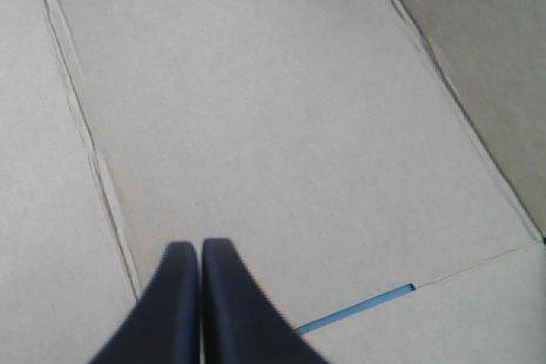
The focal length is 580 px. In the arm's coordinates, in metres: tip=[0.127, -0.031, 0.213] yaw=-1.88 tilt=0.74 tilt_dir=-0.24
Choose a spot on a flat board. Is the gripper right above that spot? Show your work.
Flat board: at (233, 89)
Spot straight below the gripper: (220, 322)
Offset right in the image ≈ 0.012 m
Offset up in the image ≈ 0.116 m
Image right, in the arm's axes = (cos(yaw), sin(yaw)) = (cos(-1.88), sin(-1.88)) = (-0.304, -0.953)
Image up, in the arm's axes = (-sin(yaw), cos(yaw)) = (0.953, -0.304)
Move = offset right × image right + offset up × image up = 0.012 × (-0.304, -0.953) + 0.116 × (0.953, -0.304) = (0.107, -0.047) m
Goal = tip + move = (0.127, -0.031) + (0.107, -0.047) = (0.234, -0.078) m
Length of the move = √(0.107² + (-0.047)²) = 0.117 m
Lined up (within 0.02 m)? 0.117 ≥ 0.02, so no
